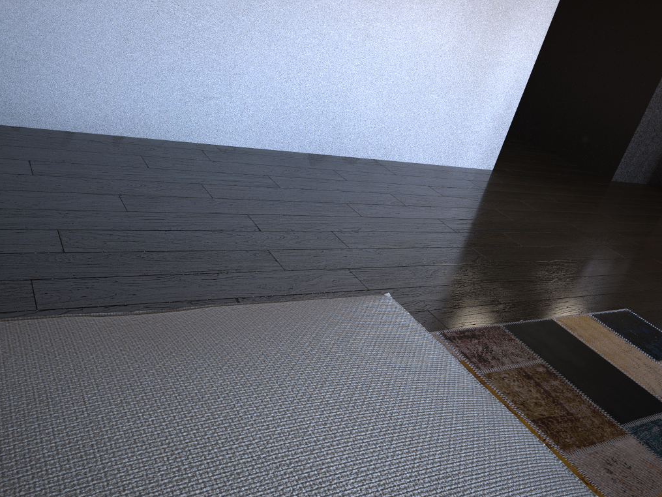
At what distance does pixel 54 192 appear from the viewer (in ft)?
6.87

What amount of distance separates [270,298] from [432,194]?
174 centimetres

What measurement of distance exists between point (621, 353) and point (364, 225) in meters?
1.14

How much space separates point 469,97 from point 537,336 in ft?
7.19

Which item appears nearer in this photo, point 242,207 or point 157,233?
point 157,233

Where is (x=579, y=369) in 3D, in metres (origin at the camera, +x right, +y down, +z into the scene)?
(0.82, 0.40, 1.90)

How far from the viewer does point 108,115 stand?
9.02 ft

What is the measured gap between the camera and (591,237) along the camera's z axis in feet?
11.0

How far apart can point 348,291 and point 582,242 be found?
1.81 metres

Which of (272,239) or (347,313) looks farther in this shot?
(272,239)

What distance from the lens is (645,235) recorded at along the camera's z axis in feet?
12.1

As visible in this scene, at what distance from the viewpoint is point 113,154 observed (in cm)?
258

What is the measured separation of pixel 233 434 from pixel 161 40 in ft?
7.92

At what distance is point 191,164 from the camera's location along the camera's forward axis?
2.73m

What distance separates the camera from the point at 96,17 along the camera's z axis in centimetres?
253

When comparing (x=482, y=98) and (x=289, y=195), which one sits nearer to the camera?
(x=289, y=195)

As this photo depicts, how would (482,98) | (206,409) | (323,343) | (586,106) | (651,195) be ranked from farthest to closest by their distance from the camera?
(586,106) > (651,195) > (482,98) > (323,343) > (206,409)

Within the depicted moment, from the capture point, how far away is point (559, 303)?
7.78 feet

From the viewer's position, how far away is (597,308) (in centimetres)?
242

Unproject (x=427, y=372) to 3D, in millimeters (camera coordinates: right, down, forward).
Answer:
(168, 216, 1002)

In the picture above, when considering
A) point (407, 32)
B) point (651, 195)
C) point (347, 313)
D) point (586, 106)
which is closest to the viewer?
point (347, 313)

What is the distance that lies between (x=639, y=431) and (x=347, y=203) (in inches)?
61.9

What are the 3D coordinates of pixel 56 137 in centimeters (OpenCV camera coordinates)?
(-122, -49, 258)
